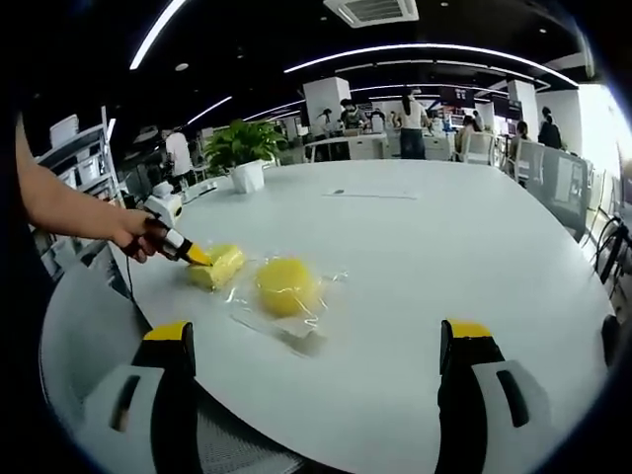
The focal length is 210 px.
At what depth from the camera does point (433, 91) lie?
13.352ft

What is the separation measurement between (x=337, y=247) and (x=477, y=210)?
0.370 m

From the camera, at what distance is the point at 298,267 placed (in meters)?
0.272

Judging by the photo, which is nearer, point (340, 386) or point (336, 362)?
point (340, 386)

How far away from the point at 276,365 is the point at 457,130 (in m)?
3.315

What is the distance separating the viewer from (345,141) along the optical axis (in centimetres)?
321.7

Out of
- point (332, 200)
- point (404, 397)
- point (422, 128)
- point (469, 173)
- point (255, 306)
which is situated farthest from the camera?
point (422, 128)

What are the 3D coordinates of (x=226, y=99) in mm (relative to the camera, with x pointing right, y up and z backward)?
(-2262, 3345, -4032)

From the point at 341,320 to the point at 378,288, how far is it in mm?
69

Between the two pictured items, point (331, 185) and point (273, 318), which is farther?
point (331, 185)

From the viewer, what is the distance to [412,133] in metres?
2.250

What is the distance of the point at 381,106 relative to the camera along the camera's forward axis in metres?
4.797

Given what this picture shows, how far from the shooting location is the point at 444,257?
0.286 meters

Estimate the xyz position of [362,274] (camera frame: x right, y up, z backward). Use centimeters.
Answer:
(6.5, -5.8, -29.2)

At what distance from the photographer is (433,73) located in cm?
350.0

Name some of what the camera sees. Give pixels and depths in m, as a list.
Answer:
- rounder yellow wrapped block [286, 287]: 0.240 m

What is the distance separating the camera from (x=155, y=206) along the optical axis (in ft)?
0.968

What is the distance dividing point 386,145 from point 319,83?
9.508 feet
